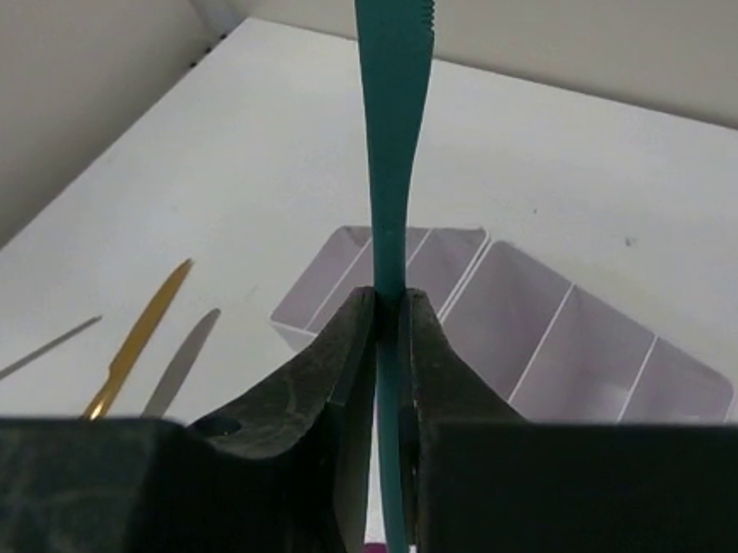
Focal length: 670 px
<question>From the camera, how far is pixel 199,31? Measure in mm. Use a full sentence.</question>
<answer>The depth of pixel 199,31 is 881 mm.</answer>
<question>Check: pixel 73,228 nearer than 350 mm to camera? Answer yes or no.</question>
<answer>No</answer>
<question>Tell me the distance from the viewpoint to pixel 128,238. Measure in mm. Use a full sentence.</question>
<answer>From the look of it, pixel 128,238 is 680 mm from the camera.</answer>
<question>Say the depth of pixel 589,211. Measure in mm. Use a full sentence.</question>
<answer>Seen from the camera, pixel 589,211 lies at a depth of 537 mm.</answer>
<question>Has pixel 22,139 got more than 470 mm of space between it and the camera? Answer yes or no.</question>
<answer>Yes</answer>
